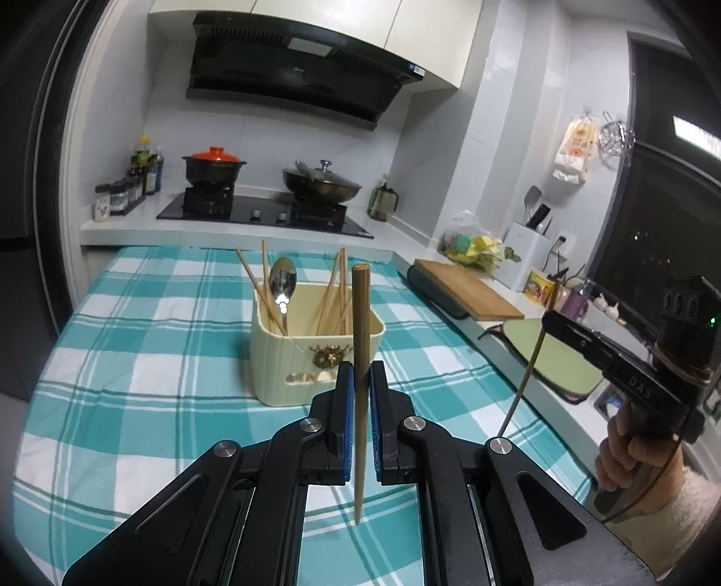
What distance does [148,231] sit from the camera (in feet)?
1.881

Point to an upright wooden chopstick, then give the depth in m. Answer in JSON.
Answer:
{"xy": [361, 343], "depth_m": 0.110}

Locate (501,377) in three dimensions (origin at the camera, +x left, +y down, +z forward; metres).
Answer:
(-0.313, 0.172, 0.531)

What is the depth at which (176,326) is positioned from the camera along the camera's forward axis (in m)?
0.403

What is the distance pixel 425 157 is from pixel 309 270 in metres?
0.794

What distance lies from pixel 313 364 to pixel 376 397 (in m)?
0.234

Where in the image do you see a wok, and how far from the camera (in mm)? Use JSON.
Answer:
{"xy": [322, 183], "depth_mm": 884}

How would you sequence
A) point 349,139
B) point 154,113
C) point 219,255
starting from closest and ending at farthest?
point 219,255
point 154,113
point 349,139

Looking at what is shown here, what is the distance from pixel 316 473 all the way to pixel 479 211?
121.1 cm

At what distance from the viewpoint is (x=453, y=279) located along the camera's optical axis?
75.6cm

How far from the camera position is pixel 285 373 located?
12.28 inches

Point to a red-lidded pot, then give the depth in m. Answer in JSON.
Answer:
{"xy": [214, 167], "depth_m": 0.760}

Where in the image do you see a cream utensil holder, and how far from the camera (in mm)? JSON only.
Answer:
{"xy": [311, 356], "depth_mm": 311}

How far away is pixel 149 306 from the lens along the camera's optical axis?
41.7 centimetres

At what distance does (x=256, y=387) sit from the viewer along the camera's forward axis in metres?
0.336

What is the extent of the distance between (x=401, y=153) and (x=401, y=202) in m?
0.271

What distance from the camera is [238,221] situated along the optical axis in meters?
0.769

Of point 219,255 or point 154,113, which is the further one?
point 154,113

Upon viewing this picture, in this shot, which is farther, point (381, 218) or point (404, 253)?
point (381, 218)

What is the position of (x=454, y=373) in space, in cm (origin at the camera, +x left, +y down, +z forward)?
(-19.0, 14.7, 50.9)

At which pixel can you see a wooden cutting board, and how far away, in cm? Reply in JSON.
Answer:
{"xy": [469, 289], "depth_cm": 72.9}

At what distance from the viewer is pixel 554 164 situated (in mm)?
804

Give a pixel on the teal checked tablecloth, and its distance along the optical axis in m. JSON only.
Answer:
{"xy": [135, 361], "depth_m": 0.307}
